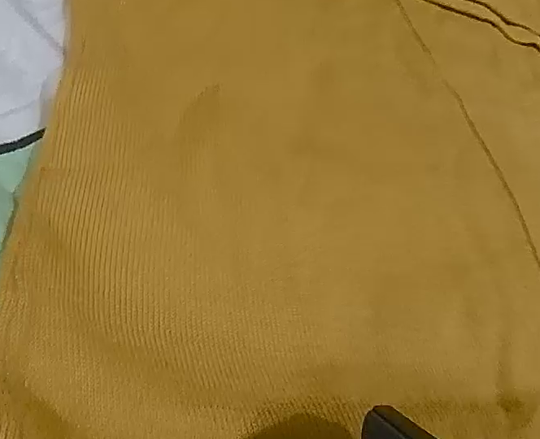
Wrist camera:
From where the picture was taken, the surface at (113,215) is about 6.5 in away.
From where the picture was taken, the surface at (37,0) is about 8.7 in away.
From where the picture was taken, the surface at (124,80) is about 8.1 in away.
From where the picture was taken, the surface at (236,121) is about 8.5 in away.
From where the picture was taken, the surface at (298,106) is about 9.2 in away.
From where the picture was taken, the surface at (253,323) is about 6.4 in away.
